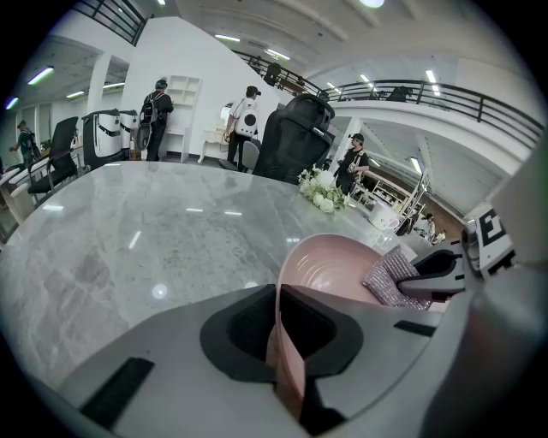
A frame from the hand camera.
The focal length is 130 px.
Q: Need depth of the point at (185, 150) from the camera.
A) 2317 millimetres
B) 5063 millimetres
C) 1061 millimetres
A: A
Q: From the camera's point of view, how much farther is the point at (319, 175) than the point at (181, 237)?
A) 969 millimetres
B) 267 millimetres
C) 509 millimetres
D) 140 millimetres
A: B
Q: Estimate the camera's range to the point at (310, 182).
A) 78 millimetres
B) 415 millimetres
C) 136 millimetres
D) 238 millimetres
A: B
Q: between the point at (333, 264) and the point at (184, 184) which is further from camera
A) the point at (333, 264)
B) the point at (184, 184)
A: B
Q: So how far is the point at (319, 175) from the point at (181, 237)?
A) 261 millimetres
B) 163 millimetres
C) 416 millimetres
A: C
Q: Along the viewing direction, how far away is the point at (245, 257)?
A) 156 millimetres
B) 97 millimetres
A: A
Q: Please estimate how far the point at (185, 150) lies from the point at (184, 184).
A) 7316 millimetres
B) 3159 millimetres
C) 11134 millimetres
D) 4808 millimetres
A: B
